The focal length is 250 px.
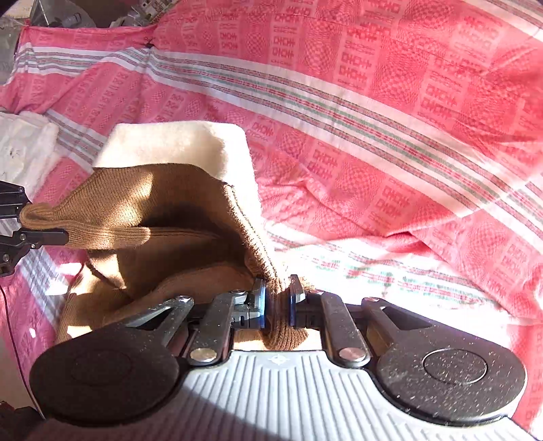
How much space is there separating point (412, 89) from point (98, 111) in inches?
24.17

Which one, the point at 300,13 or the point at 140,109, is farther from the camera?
the point at 140,109

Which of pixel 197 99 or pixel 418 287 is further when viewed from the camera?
pixel 197 99

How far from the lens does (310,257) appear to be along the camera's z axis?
0.286 m

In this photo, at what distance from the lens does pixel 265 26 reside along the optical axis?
28.4 centimetres

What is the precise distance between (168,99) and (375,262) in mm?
476

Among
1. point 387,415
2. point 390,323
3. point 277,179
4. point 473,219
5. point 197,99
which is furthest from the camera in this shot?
point 197,99

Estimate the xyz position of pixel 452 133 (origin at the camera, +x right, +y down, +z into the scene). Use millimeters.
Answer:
(190, -96, 217)

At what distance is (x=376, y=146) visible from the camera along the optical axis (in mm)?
289

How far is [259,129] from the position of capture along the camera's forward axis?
37.0 centimetres

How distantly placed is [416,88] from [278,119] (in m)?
0.200

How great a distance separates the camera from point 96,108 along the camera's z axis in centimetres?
44.3

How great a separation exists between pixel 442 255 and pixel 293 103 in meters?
0.282

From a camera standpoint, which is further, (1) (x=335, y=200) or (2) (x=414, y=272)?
(1) (x=335, y=200)

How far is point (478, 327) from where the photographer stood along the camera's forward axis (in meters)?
0.221

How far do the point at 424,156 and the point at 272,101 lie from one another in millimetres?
226

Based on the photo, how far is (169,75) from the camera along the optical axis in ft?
1.467

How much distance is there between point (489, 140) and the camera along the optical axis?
0.186 m

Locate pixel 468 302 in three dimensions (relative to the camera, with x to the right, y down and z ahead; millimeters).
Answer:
(236, 100, 240)

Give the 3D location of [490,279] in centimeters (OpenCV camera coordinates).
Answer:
(27.1, 7.3, 23.5)

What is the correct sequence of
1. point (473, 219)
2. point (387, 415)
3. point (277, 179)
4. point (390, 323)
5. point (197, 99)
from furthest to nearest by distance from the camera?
point (197, 99)
point (277, 179)
point (473, 219)
point (390, 323)
point (387, 415)

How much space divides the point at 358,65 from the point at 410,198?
0.172 meters

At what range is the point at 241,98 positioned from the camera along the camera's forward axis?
1.233 feet
